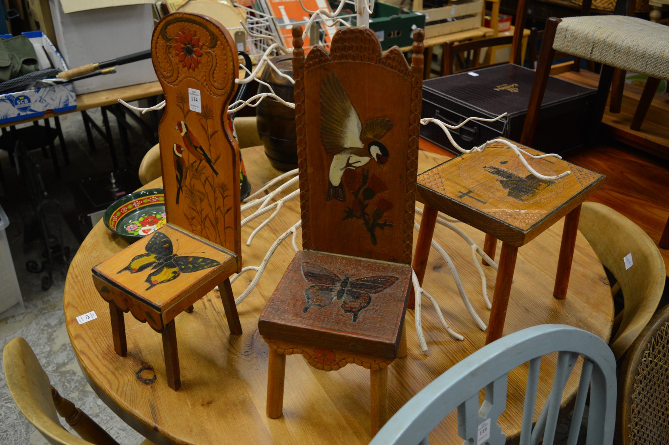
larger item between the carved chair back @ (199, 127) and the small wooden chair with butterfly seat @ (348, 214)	The small wooden chair with butterfly seat.
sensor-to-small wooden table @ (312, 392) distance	1.49 metres.
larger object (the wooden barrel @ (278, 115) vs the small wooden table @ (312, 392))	The small wooden table.
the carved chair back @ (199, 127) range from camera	1.49 metres.
